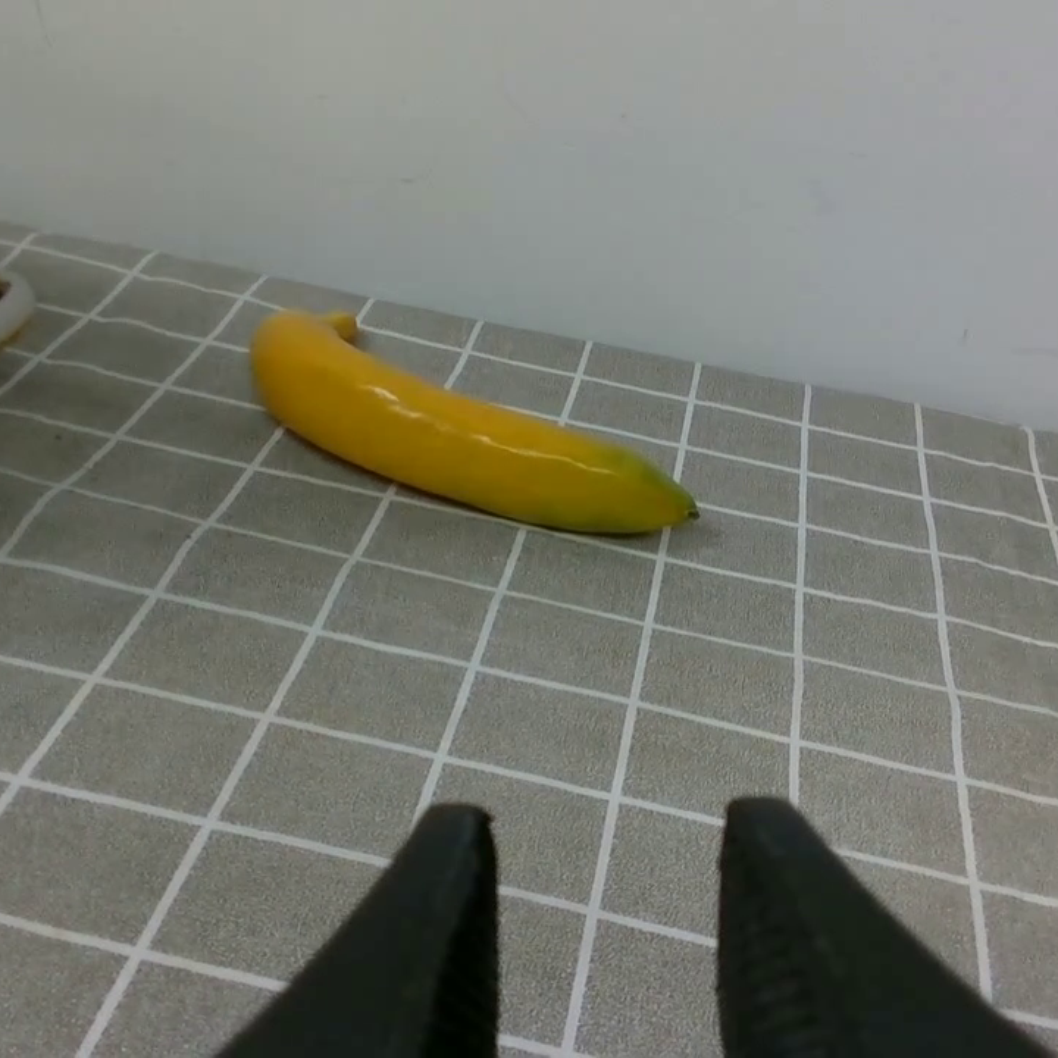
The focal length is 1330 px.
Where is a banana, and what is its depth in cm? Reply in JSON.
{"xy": [463, 450], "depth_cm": 46.1}
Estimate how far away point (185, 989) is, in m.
0.297
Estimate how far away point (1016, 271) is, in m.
0.564
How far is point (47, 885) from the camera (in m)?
0.317
